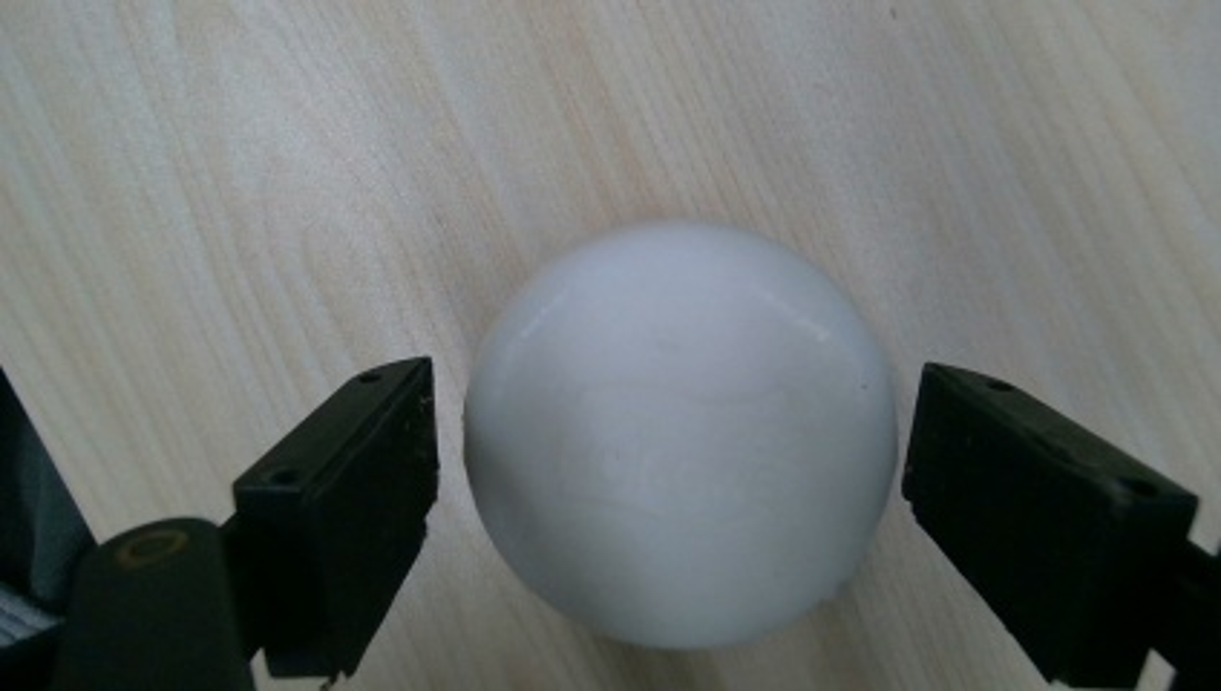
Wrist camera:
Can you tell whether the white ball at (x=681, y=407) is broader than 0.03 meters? Yes
